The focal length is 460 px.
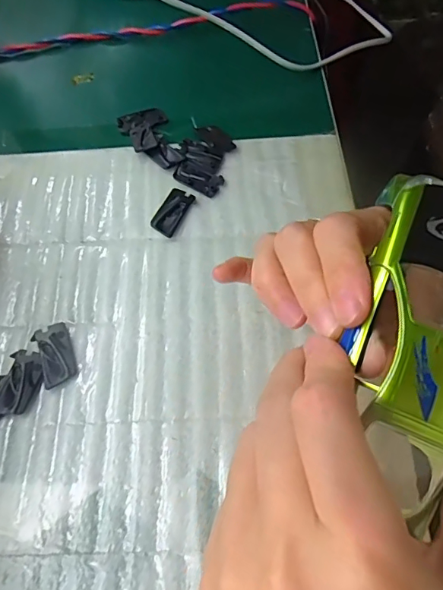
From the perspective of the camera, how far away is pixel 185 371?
234mm

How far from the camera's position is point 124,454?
21.7 cm

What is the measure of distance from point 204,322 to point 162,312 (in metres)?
0.024

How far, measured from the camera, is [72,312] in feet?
0.830

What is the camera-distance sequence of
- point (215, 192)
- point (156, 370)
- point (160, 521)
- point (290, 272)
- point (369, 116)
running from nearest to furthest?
point (290, 272) → point (160, 521) → point (156, 370) → point (215, 192) → point (369, 116)

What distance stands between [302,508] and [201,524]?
0.335 feet

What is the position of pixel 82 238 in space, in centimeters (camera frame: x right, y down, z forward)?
(-8.5, -3.5, 27.7)

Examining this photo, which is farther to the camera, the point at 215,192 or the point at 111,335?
the point at 215,192

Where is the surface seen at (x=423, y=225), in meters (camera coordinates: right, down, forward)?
(0.068, -0.024, 0.155)

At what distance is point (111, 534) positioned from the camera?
0.200 metres

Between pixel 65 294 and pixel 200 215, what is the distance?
93mm

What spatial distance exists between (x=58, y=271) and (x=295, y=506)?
0.200m

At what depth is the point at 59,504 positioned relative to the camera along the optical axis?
20.7 centimetres

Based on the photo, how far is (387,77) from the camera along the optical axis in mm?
1119

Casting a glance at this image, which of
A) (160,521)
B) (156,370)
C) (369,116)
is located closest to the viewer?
(160,521)

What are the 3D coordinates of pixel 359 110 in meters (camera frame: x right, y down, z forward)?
(0.350, -0.468, 1.157)

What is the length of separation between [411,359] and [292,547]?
6.4 centimetres

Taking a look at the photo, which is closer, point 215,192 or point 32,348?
point 32,348

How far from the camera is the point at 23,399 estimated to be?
0.228 m

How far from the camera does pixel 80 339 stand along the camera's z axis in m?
0.245

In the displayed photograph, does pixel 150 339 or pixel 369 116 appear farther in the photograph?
pixel 369 116

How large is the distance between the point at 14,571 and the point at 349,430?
0.166 meters

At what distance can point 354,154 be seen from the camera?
3.911 feet
